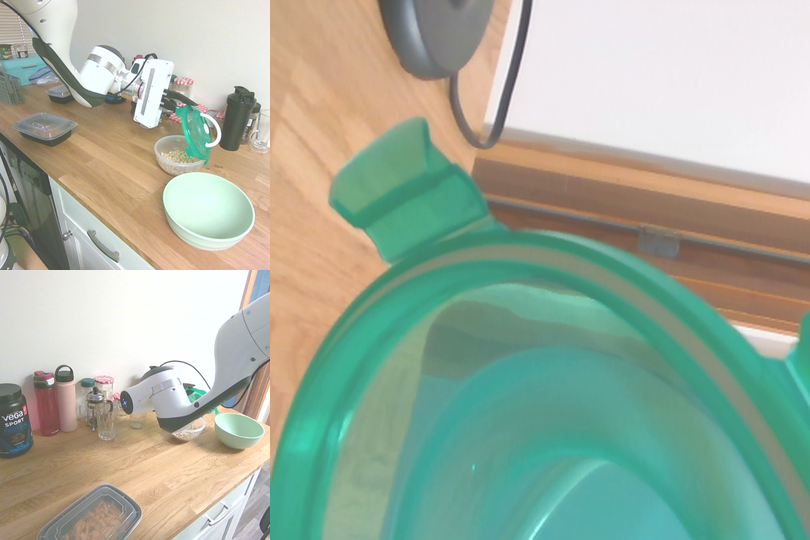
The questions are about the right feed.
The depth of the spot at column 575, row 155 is 826mm.
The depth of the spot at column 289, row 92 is 380mm.
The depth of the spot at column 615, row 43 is 709mm.
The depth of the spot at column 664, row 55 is 703mm.
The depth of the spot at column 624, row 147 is 791mm.
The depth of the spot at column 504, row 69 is 689mm.
